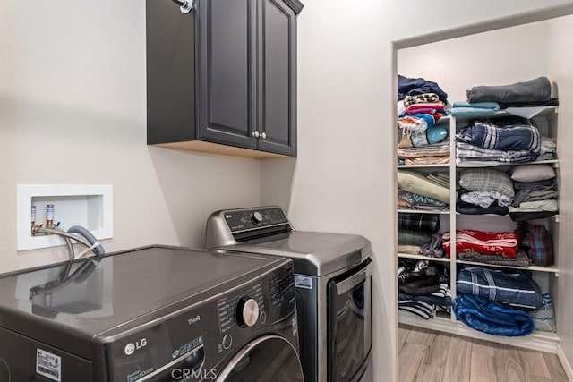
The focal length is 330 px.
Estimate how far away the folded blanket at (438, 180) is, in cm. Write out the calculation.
Edge pixels: (426, 175), (449, 183)
Physical span ~ 20.5 cm
Span in pixels = sqrt((449 - 426)**2 + (183 - 175)**2) = 24 px
Distance from the camera = focal length * physical span / span in pixels = 330 * 20.5 / 24 = 281.9 cm
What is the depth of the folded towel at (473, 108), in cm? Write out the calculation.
Edge pixels: (447, 111), (500, 107)
Physical span ~ 40.2 cm
Span in pixels = sqrt((500 - 447)**2 + (111 - 107)**2) = 53 px
Distance from the camera = focal length * physical span / span in pixels = 330 * 40.2 / 53 = 250.3 cm
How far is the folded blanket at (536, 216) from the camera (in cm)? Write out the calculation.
Edge pixels: (508, 215), (557, 214)
Physical span ~ 34.4 cm
Span in pixels = sqrt((557 - 508)**2 + (215 - 214)**2) = 49 px
Distance from the camera = focal length * physical span / span in pixels = 330 * 34.4 / 49 = 231.7 cm
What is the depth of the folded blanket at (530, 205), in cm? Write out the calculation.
Edge pixels: (509, 207), (558, 207)
Physical span ~ 34.7 cm
Span in pixels = 558 - 509 = 49 px
Distance from the camera = focal length * physical span / span in pixels = 330 * 34.7 / 49 = 233.7 cm
